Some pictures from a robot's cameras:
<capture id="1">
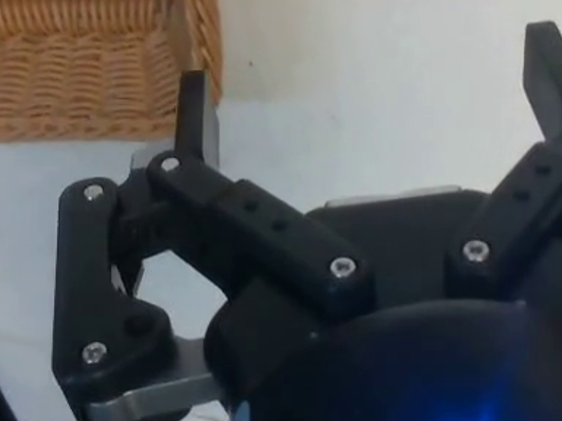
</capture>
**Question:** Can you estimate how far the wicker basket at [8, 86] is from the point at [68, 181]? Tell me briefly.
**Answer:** Roughly 11.1 centimetres.

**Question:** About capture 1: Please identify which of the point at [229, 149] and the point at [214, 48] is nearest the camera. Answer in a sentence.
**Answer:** It looks like the point at [214, 48] is nearer.

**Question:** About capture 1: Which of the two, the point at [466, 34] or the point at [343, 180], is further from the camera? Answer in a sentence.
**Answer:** The point at [343, 180] is further away.

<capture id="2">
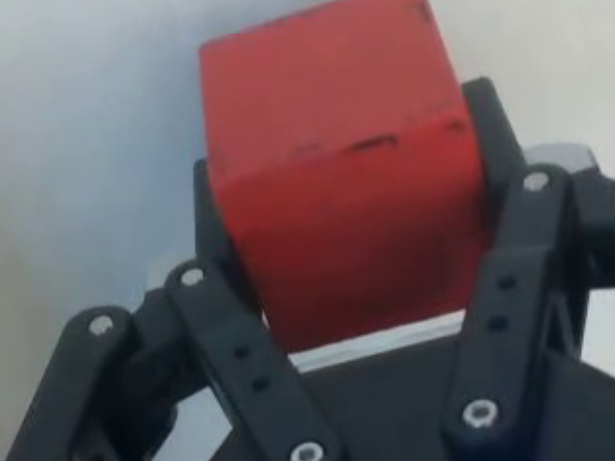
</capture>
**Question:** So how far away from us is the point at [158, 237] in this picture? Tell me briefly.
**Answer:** 33.4 centimetres or so.

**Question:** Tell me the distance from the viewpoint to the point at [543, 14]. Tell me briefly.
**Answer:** 30.4 centimetres or so.

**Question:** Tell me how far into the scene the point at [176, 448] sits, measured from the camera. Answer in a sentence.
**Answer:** I'd say 39.2 centimetres.

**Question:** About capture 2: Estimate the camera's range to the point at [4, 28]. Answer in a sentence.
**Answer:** That's 29.0 centimetres.

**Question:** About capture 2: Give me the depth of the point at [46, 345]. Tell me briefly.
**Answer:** About 35.7 centimetres.

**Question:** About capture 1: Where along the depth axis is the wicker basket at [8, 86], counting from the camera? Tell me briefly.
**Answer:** Looks like 49.3 centimetres.

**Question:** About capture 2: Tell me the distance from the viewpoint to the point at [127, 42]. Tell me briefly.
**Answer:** Close to 29.6 centimetres.

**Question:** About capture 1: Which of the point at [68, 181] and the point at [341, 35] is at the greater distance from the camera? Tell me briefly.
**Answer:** Farther: the point at [68, 181]

